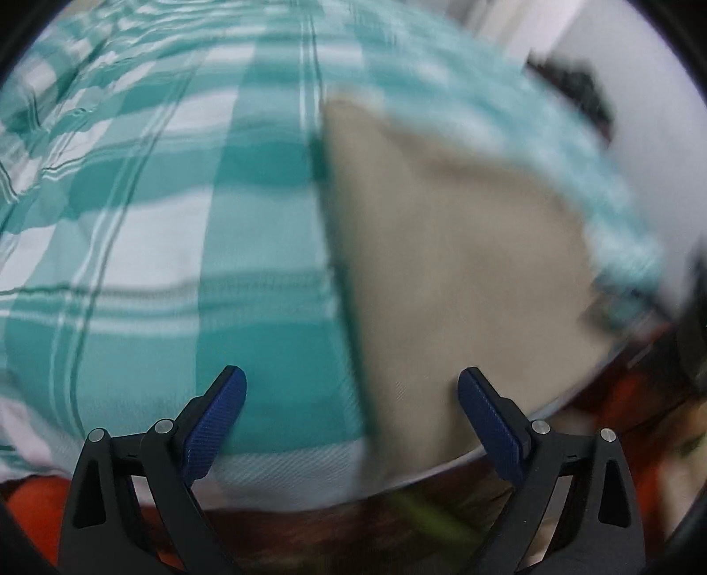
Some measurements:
- which is nearer, pixel (364, 204) or pixel (430, 390)
(A) pixel (430, 390)
(B) pixel (364, 204)
- A
- which is nearer, pixel (414, 80) or pixel (250, 350)
(A) pixel (414, 80)
(B) pixel (250, 350)
- B
- which is nearer, pixel (168, 370) or pixel (468, 123)
(A) pixel (168, 370)
(B) pixel (468, 123)
- A
- So how far away from us is pixel (262, 341) in this picture?
(A) 2.4 inches
(B) 11.6 inches
(C) 25.4 inches
(D) 5.3 inches
- D
- dist pixel (262, 341) to pixel (414, 80)?
(A) 8.0 inches
(B) 15.9 inches
(C) 31.7 inches
- B
- Give the 3D distance separating pixel (430, 390) and pixel (364, 204).
(A) 2.5 inches
(B) 1.5 inches
(C) 4.2 inches
(D) 7.2 inches
- C
